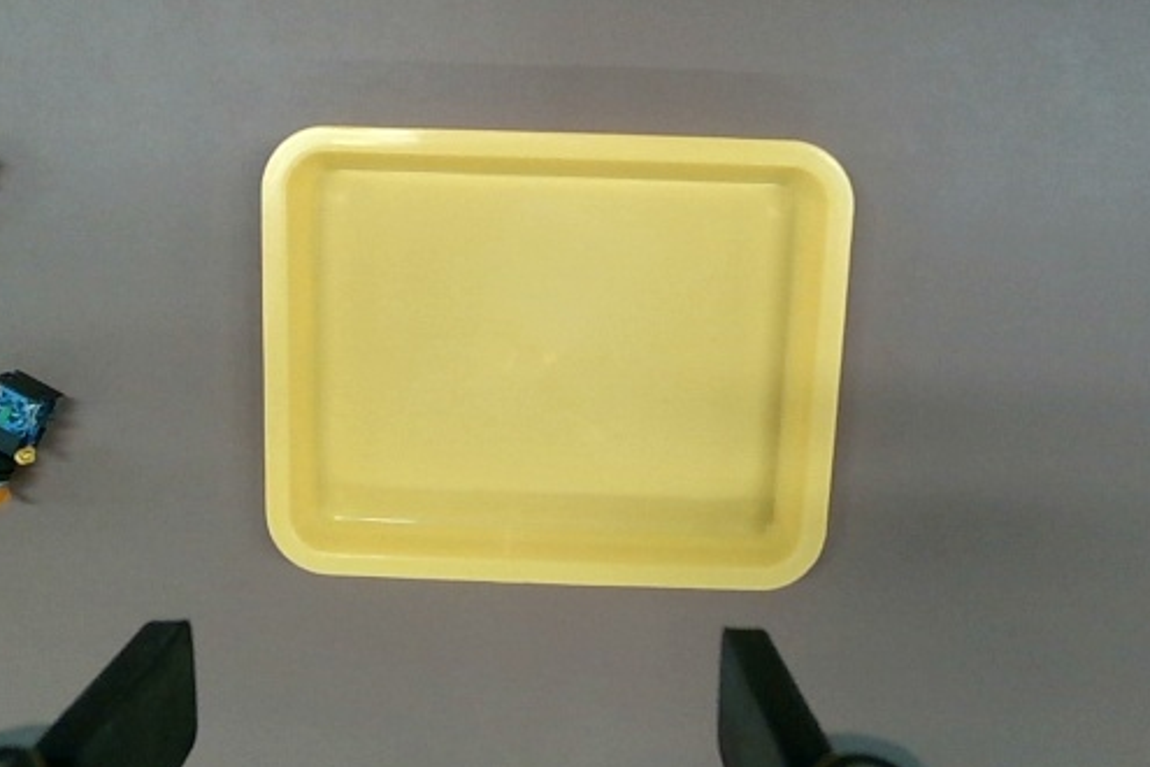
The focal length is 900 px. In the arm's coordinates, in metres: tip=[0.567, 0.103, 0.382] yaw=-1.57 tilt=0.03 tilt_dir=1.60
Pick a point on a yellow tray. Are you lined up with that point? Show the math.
Yellow tray: pixel (554, 349)
Spot straight below the gripper: (524, 343)
Offset right in the image ~ 0.018 m
Offset up in the image ~ -0.004 m
Image right, in the arm's axes = (cos(yaw), sin(yaw)) = (cos(-1.57), sin(-1.57)) = (0.001, -1.000)
Image up, in the arm's axes = (-sin(yaw), cos(yaw)) = (1.000, 0.001)
Move = offset right * image right + offset up * image up = 0.018 * (0.001, -1.000) + (-0.004) * (1.000, 0.001) = (-0.004, -0.018) m
New position = tip + move = (0.567, 0.103) + (-0.004, -0.018) = (0.563, 0.085) m
Length of the move = sqrt((-0.004)**2 + (-0.018)**2) = 0.018 m
Lined up (within 0.02 m)? 0.018 < 0.02, so yes
